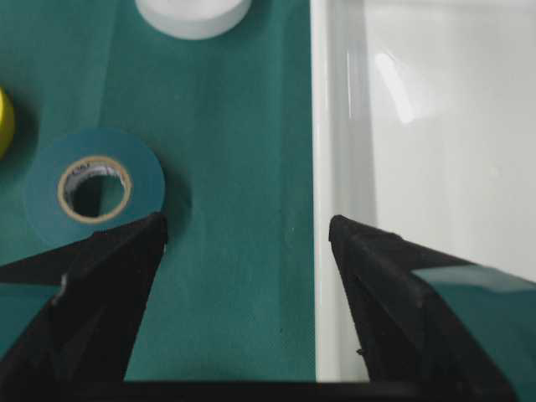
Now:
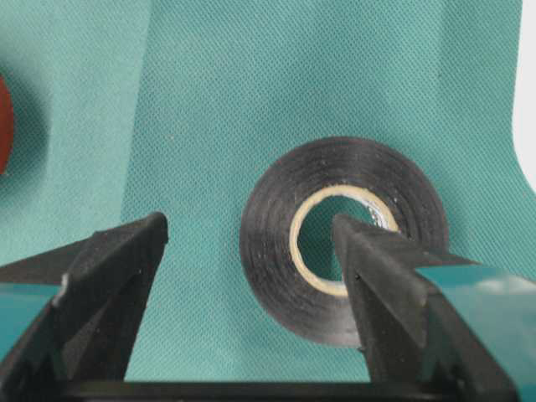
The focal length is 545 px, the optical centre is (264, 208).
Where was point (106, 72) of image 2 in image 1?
hidden
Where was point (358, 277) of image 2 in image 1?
on the gripper
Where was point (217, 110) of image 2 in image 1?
hidden
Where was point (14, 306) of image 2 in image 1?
on the gripper
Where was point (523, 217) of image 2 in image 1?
out of view
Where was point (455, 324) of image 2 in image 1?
on the gripper
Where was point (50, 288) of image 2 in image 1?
on the gripper
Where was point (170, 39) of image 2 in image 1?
hidden
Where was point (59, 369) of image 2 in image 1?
on the gripper
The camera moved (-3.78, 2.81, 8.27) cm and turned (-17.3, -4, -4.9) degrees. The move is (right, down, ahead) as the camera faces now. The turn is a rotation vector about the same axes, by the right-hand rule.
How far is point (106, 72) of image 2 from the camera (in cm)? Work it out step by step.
In image 1: hidden, so can't triangulate
Estimated depth ≈ 20.2 cm
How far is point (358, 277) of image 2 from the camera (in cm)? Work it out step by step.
In image 1: it moves with the camera, so can't triangulate
Estimated depth ≈ 13.5 cm
